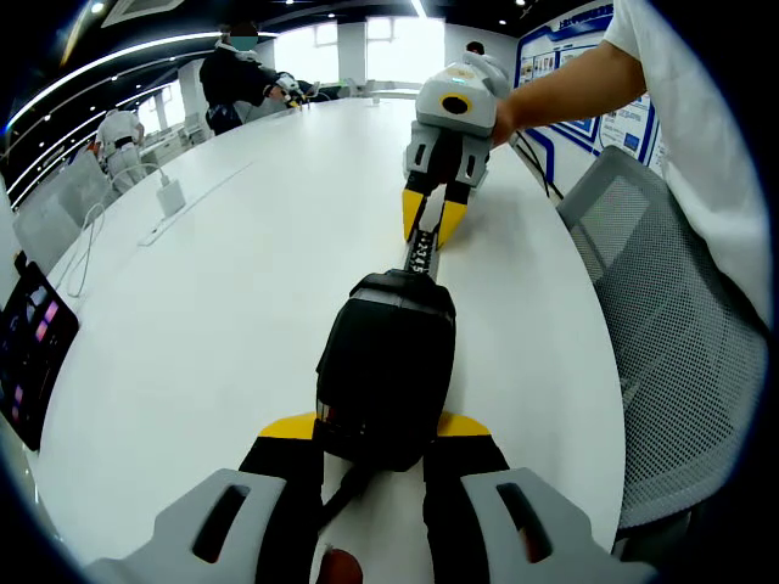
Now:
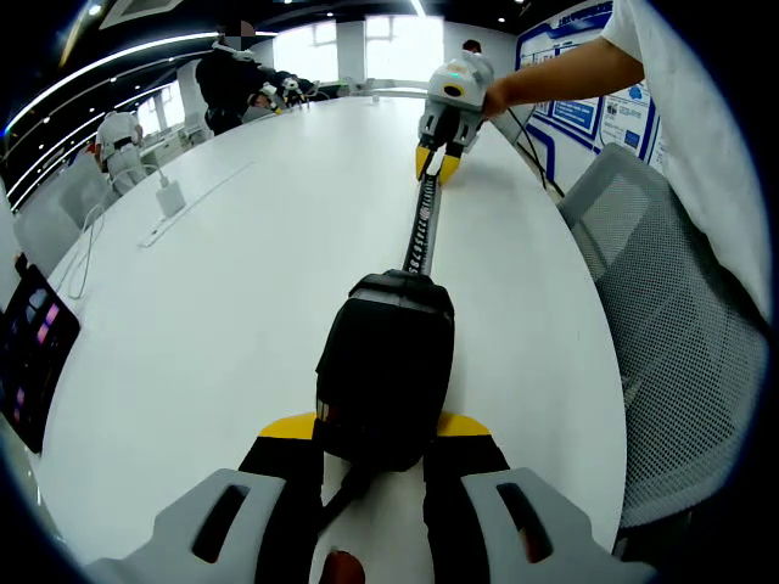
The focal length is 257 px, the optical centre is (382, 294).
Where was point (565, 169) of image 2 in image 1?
[564, 172]
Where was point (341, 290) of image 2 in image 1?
[342, 291]
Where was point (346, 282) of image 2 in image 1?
[346, 283]
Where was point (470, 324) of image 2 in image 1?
[469, 325]
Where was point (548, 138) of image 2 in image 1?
[547, 140]
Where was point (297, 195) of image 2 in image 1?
[297, 196]
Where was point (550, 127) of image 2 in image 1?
[550, 129]
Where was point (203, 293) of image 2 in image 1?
[203, 293]
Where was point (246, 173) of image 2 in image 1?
[246, 173]
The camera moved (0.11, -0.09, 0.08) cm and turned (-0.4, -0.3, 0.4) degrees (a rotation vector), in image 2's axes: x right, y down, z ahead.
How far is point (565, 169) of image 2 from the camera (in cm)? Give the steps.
In image 1: (564, 172)
Lens distortion: too large to triangulate
Estimated depth: about 189.6 cm
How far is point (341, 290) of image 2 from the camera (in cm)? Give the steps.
In image 1: (342, 291)
Lens distortion: small
Corrected for the turn = (342, 291) rotated by (0.4, 0.3, -0.4) degrees = (343, 289)
Disparity in x = 343 - 341 = 2 px, too small to triangulate
Estimated depth: about 20.7 cm
